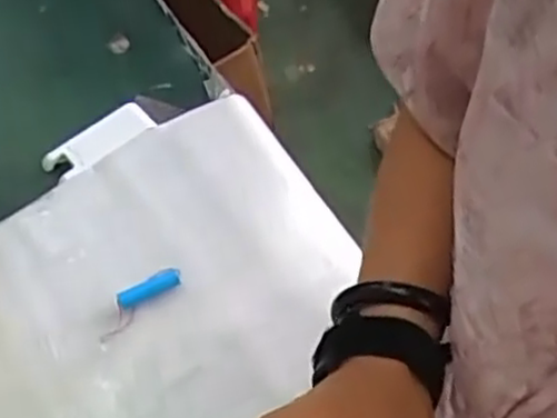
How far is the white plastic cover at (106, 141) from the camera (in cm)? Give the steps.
Opposite edges: (47, 172), (145, 111)
Physical size ~ 10.5 cm
Size in pixels = sqrt((145 - 47)**2 + (172 - 111)**2) = 115 px
Focal length ~ 810 px
Depth = focal length * physical size / size in pixels = 810 * 10.5 / 115 = 74.0 cm
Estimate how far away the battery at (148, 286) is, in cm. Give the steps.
Opposite edges: (117, 304), (180, 273)
Physical size ~ 5.5 cm
Size in pixels = sqrt((180 - 117)**2 + (304 - 273)**2) = 70 px
Depth = focal length * physical size / size in pixels = 810 * 5.5 / 70 = 63.6 cm
